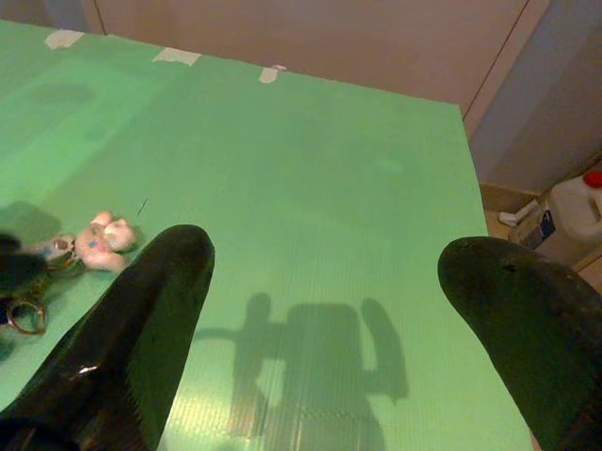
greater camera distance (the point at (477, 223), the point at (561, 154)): the point at (561, 154)
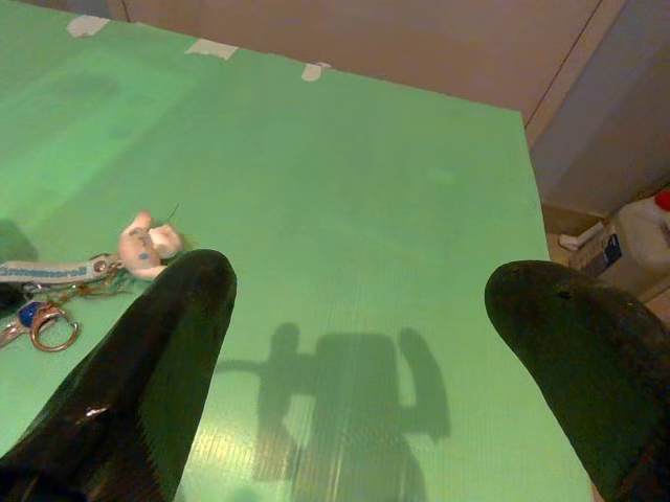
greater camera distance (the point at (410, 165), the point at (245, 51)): the point at (245, 51)
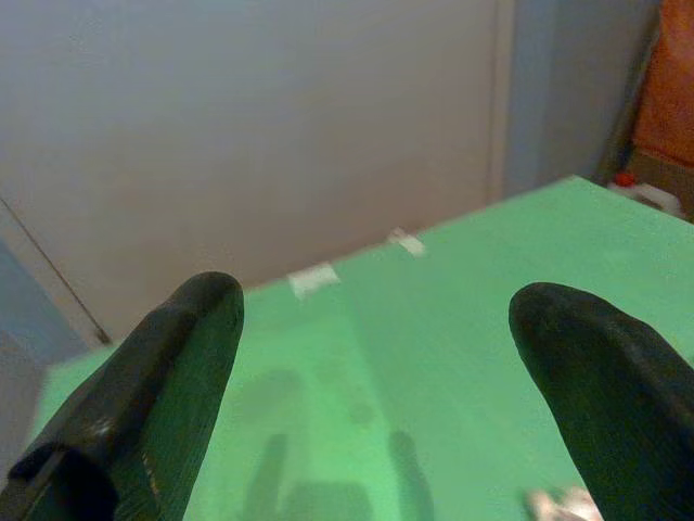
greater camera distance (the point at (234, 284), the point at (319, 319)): the point at (319, 319)
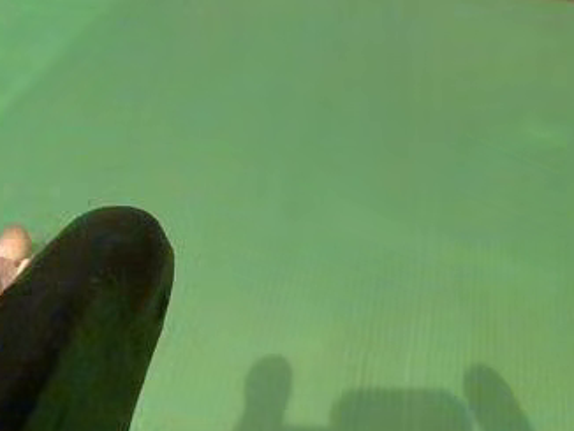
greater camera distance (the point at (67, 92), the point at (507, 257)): the point at (67, 92)
